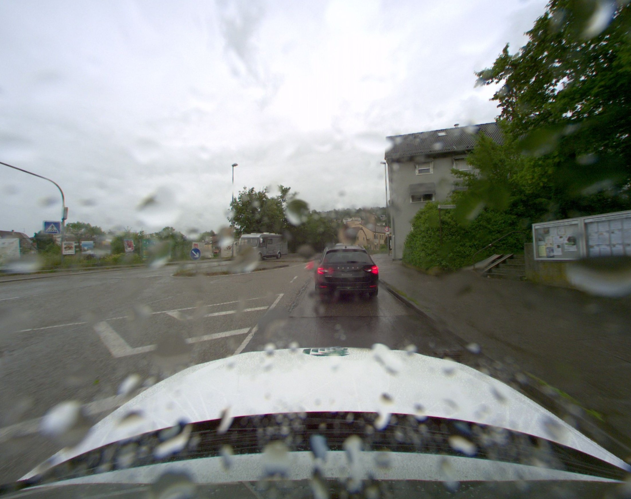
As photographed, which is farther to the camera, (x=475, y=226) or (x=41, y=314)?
(x=475, y=226)

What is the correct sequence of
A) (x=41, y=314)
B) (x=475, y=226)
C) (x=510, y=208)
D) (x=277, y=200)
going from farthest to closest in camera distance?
(x=277, y=200)
(x=510, y=208)
(x=475, y=226)
(x=41, y=314)

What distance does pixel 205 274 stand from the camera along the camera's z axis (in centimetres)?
1340

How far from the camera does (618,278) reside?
6152 mm

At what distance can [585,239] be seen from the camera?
6731mm

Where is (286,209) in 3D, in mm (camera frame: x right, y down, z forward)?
(-4329, -5932, 41471)

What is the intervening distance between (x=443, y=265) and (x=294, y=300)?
22.3ft

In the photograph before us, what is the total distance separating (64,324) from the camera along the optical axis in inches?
215

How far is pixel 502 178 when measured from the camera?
13.0 meters

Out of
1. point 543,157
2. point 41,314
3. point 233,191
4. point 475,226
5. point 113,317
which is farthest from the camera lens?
point 233,191

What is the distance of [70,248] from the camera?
1845 cm

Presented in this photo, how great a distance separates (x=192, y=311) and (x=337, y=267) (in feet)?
11.4

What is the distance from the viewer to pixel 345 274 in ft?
22.2

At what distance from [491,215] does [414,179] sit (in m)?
9.00

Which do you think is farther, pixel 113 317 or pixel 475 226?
pixel 475 226

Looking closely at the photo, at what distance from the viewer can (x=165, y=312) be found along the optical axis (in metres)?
6.25

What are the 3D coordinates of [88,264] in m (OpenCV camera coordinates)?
(-15.41, 0.98, 19.30)

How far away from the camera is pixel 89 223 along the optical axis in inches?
763

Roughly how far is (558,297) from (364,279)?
435 centimetres

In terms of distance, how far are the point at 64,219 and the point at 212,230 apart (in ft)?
40.3

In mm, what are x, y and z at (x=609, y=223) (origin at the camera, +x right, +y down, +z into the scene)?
(6749, -583, 6236)

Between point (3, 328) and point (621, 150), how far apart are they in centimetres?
1489

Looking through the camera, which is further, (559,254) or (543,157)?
(559,254)
